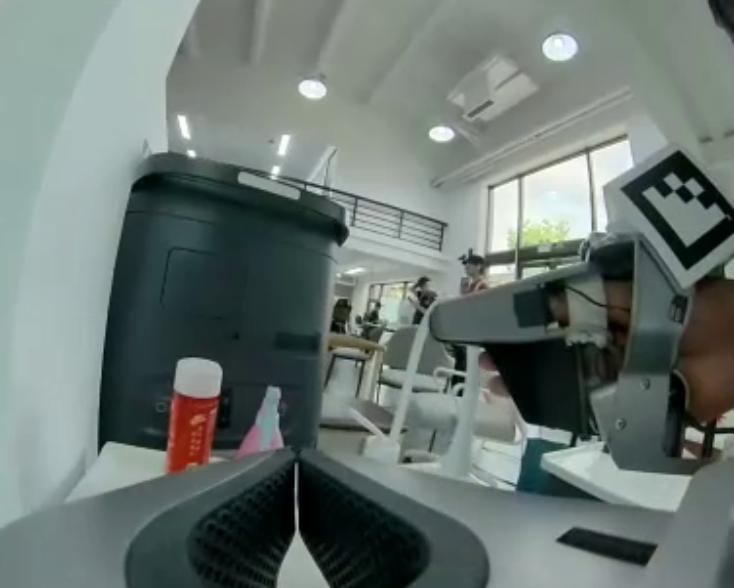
Looking at this photo, is the surface at (369,260) farther from the camera than the surface at (295,288)? Yes or no?
yes
Looking at this photo, is the surface at (531,204) farther from the camera than the surface at (125,292)? Yes or no?
yes
depth from camera for the surface at (533,141)
Measure in cm.
Looks like 546cm.
Measure how far the surface at (533,141) and the surface at (192,77) are from each other. Measure in cm.
Around 685cm, point to point.
